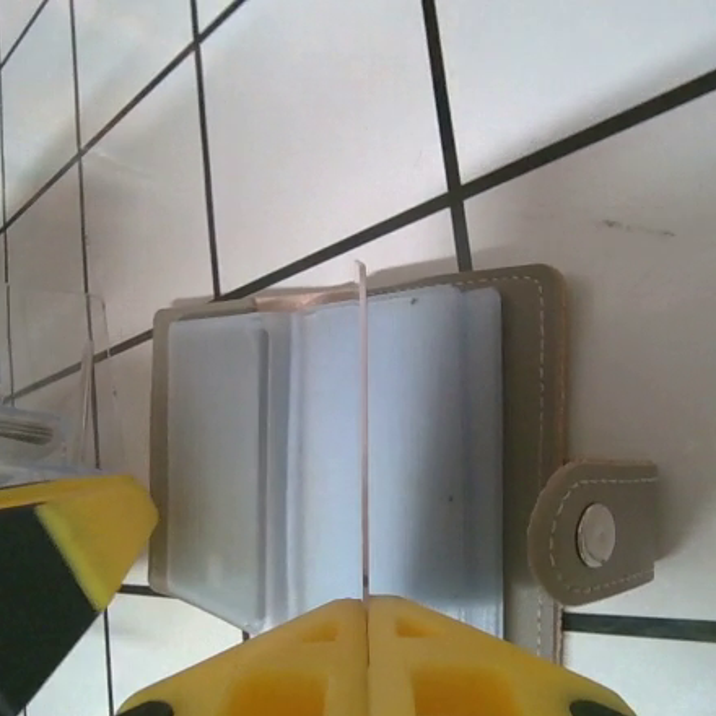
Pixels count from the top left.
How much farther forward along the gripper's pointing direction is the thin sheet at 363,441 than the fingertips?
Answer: Approximately 7 centimetres
